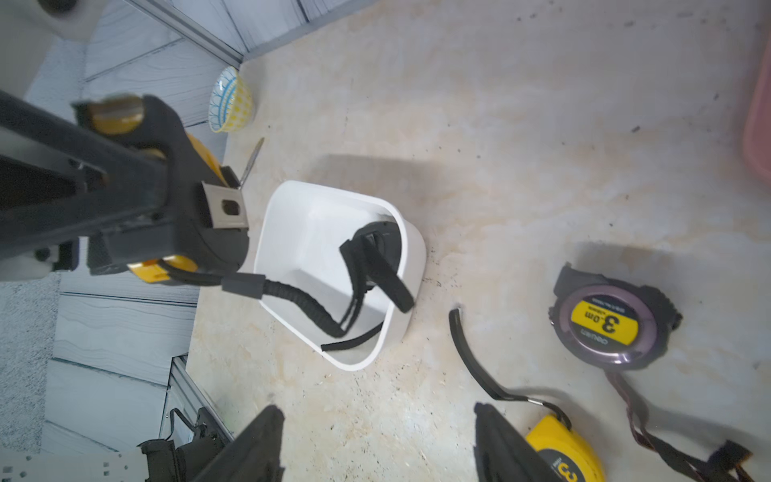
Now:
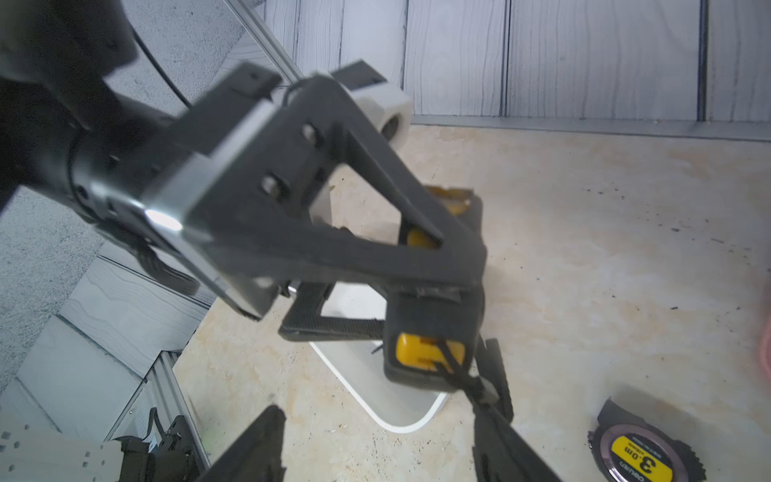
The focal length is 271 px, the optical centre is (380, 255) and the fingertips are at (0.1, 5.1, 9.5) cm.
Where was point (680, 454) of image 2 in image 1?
[646, 301]
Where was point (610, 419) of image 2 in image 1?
[566, 288]
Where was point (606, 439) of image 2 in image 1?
[565, 310]
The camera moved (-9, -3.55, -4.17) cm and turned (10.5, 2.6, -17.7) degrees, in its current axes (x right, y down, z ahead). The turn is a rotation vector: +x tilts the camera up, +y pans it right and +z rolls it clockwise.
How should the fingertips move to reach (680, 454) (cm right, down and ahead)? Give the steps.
Match in image 1: (646, 301)
Lens distortion: small
Without the rotation = (646, 301) rotated by (-10.5, -2.6, 17.7) degrees = (607, 432)
Parallax in x = 607 − 680 = -73 px
Pixels from centre = 607 − 380 = 227 px
Depth = (focal length × move right − pixels from centre × move ahead) / parallax = (271 × (-9) − 227 × (-4.17)) / (-73) = (-2439 − (-946.59)) / (-73) = -1492.41 / (-73) = 20.4 cm
Right of the camera ≈ 22.8 cm
Down from the camera ≈ 14.0 cm
From the fingertips = (right, down, depth) − fingertips = (22.8, 14.0, 20.4) − (0.1, 5.1, 9.5) = (22.7, 8.9, 10.9) cm
Between the fingers? no
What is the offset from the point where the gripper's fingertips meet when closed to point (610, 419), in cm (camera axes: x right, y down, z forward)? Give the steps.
Match in image 1: (566, 288)
Lens distortion: small
Without the rotation = (566, 288) rotated by (-10.5, -2.6, 17.7) degrees = (532, 394)
Parallax in x = 532 − 610 = -78 px
Pixels from centre = 532 − 380 = 152 px
Depth = (focal length × move right − pixels from centre × move ahead) / parallax = (271 × (-9) − 152 × (-4.17)) / (-78) = (-2439 − (-633.84)) / (-78) = -1805.16 / (-78) = 23.1 cm
Right of the camera ≈ 19.7 cm
Down from the camera ≈ 13.0 cm
From the fingertips = (right, down, depth) − fingertips = (19.7, 13.0, 23.1) − (0.1, 5.1, 9.5) = (19.6, 7.9, 13.6) cm
Between the fingers? no
